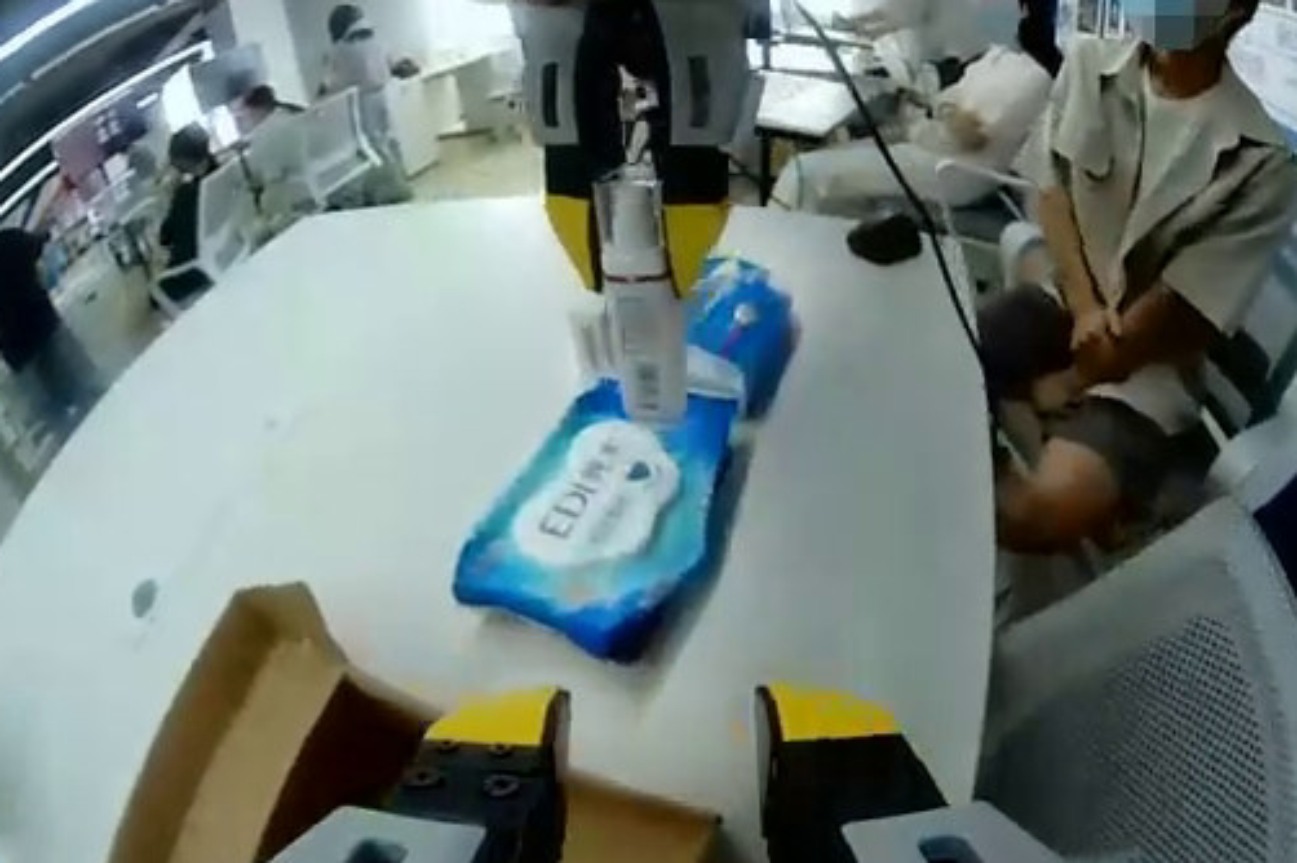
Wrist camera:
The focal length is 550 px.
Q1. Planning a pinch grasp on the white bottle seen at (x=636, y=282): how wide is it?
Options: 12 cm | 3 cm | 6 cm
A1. 3 cm

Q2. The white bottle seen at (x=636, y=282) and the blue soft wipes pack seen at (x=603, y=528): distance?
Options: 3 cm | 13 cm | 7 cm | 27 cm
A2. 13 cm

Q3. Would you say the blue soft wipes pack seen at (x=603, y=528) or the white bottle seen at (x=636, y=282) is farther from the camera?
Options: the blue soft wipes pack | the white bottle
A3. the blue soft wipes pack

